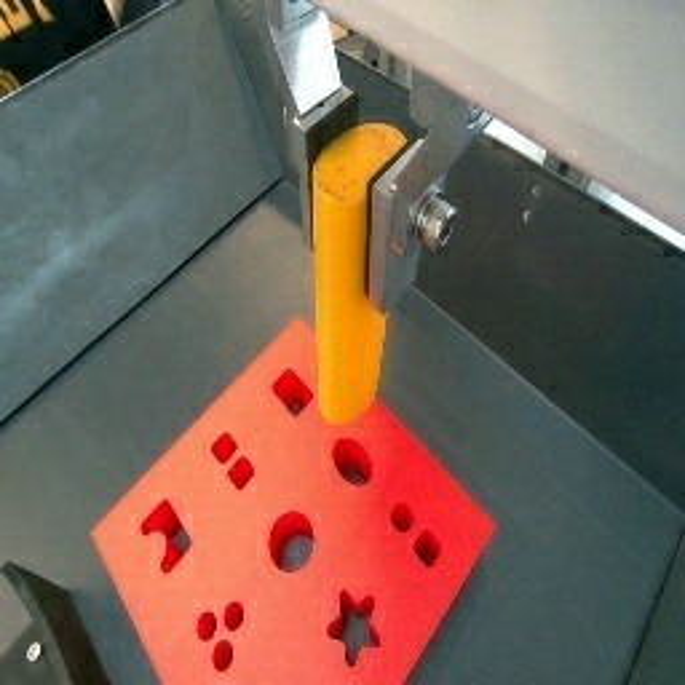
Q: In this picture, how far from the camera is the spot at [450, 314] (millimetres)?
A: Roughly 466 mm
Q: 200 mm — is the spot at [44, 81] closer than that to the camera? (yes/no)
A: No
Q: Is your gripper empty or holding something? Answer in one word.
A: Holding
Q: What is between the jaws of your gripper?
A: A yellow peg
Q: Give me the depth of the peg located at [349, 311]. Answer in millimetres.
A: Roughly 148 mm
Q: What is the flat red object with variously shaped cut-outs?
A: A board with shaped holes
